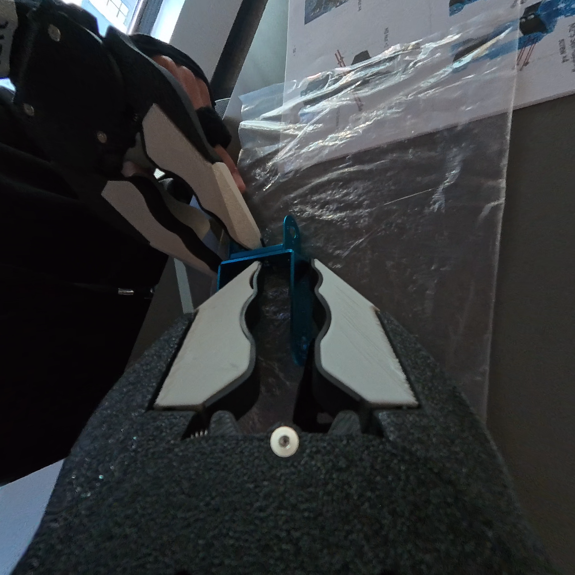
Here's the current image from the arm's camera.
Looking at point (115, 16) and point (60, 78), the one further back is point (115, 16).
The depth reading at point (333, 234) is 154 mm.
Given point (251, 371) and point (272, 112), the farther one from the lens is point (272, 112).
